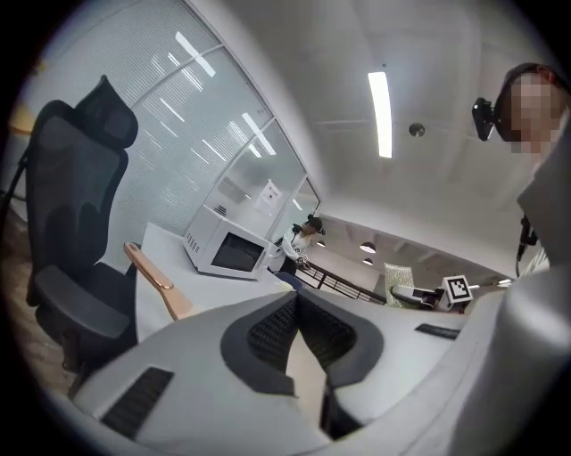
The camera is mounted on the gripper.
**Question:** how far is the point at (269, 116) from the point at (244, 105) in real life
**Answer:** 0.39 metres.

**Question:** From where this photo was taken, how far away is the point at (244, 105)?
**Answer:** 1.19 metres.

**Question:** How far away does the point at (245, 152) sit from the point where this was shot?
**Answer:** 1.43 metres.

